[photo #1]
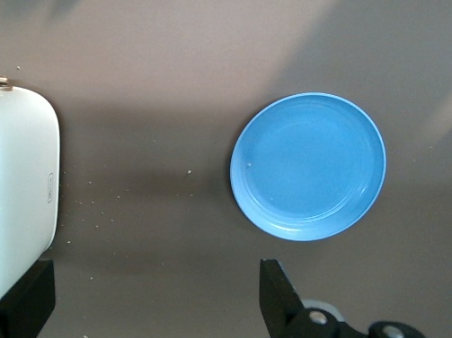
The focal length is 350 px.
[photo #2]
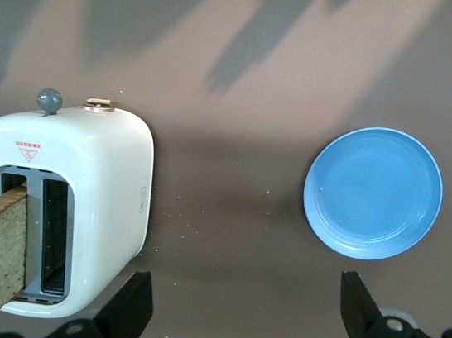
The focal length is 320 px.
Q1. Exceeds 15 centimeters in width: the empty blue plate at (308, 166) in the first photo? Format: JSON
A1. {"answer": true}

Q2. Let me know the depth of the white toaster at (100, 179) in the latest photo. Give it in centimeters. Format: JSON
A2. {"answer_cm": 32.8}

